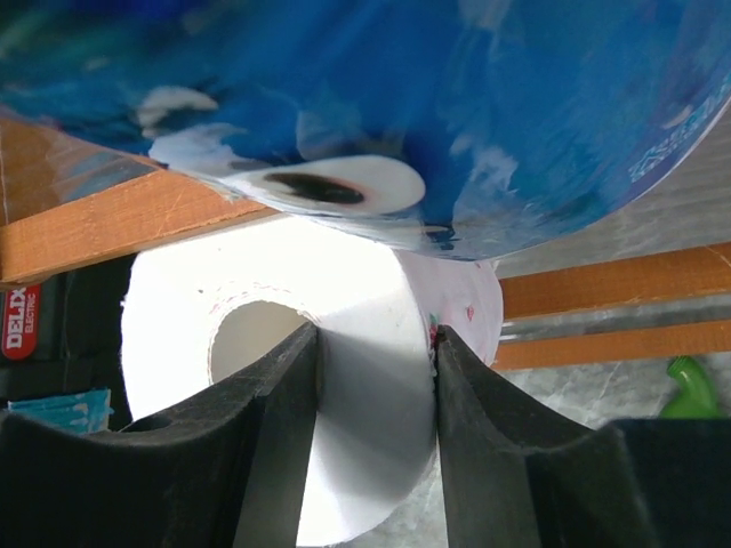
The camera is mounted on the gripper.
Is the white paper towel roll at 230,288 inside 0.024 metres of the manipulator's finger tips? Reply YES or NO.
NO
